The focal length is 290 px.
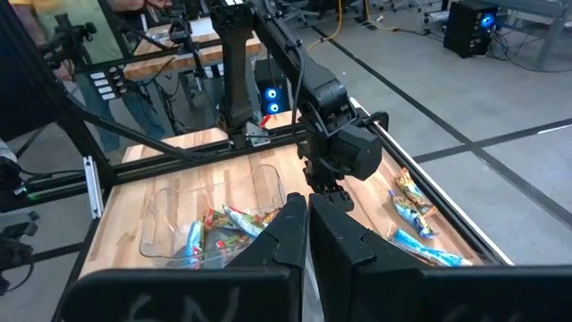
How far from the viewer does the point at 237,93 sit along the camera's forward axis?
680 millimetres

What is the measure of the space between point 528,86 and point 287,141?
9.271 feet

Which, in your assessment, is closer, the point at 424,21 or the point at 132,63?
the point at 132,63

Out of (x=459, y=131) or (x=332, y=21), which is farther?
(x=332, y=21)

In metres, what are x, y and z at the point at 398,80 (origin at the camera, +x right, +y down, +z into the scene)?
(1.157, -0.783, 2.953)

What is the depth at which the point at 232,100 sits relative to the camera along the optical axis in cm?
69.1

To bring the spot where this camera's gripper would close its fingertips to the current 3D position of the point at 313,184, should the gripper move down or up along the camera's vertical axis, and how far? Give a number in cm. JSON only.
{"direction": "down", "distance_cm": 3.3}

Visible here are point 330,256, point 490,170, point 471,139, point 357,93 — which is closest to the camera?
point 330,256

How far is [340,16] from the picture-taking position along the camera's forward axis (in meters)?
4.908

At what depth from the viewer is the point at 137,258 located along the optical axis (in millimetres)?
585

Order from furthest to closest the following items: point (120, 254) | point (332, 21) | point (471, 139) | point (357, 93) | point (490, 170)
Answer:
point (332, 21), point (357, 93), point (471, 139), point (490, 170), point (120, 254)

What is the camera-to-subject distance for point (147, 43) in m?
1.920

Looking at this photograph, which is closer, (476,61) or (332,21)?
(476,61)

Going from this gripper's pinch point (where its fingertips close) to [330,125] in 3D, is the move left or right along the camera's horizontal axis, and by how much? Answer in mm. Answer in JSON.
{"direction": "right", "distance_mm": 60}

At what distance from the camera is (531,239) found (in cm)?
141.3

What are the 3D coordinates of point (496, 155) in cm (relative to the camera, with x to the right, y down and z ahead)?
(140.4, -1.9, 191.1)

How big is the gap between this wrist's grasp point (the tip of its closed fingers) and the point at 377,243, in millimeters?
42

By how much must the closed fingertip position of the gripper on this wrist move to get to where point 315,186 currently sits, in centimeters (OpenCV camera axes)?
(4.9, 3.7, 46.0)

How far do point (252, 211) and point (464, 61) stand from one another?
343.3 centimetres

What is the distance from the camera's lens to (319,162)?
1.642ft

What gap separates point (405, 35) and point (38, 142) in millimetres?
4562

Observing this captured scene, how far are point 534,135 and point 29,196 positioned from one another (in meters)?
2.742

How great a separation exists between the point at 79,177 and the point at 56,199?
2.92 inches

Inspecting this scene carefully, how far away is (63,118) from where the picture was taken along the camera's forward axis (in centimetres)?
64.2

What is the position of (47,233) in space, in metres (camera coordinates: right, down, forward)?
(-1.532, 0.485, 1.871)

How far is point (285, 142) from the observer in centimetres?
82.9

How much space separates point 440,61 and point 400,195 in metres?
3.197
